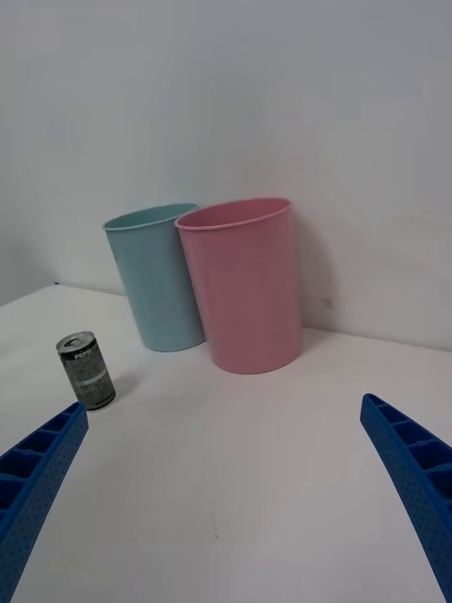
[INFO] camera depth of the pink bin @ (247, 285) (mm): 479
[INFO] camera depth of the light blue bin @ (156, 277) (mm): 579
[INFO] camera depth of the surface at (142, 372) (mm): 595
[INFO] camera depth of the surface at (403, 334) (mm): 540
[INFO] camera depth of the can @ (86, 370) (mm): 498
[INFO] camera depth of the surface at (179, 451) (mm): 426
